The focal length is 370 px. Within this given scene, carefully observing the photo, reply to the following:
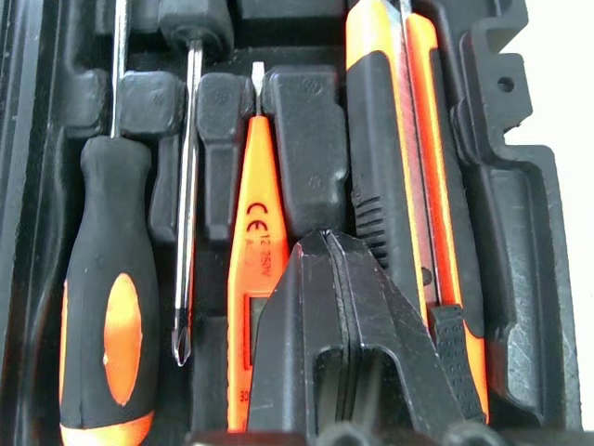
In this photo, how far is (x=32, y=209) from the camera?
0.095 metres

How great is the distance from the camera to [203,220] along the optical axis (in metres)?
0.103

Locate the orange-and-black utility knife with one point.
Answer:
[407, 138]

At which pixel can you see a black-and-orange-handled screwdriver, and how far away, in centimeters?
[106,307], 8.9 centimeters

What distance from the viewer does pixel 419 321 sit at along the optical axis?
0.214ft

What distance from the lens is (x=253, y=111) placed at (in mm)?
106

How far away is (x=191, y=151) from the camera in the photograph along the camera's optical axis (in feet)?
0.340

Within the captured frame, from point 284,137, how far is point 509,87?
6.4 cm

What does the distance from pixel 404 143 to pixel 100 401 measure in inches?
3.90

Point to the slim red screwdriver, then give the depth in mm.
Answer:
(255, 233), 98 mm

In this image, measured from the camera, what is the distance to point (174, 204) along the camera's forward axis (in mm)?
101

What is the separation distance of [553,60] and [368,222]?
0.348 ft

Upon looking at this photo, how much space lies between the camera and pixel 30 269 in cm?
9.3

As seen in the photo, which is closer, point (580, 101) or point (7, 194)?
point (7, 194)

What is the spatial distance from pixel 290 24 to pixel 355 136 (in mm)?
47

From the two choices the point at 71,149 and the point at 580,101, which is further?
the point at 580,101

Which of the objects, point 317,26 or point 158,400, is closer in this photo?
point 158,400

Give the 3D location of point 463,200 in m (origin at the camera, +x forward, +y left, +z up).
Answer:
(0.104, -0.048, 0.006)

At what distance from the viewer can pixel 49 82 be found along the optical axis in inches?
4.06

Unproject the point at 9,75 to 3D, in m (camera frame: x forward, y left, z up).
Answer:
(0.100, 0.079, 0.041)
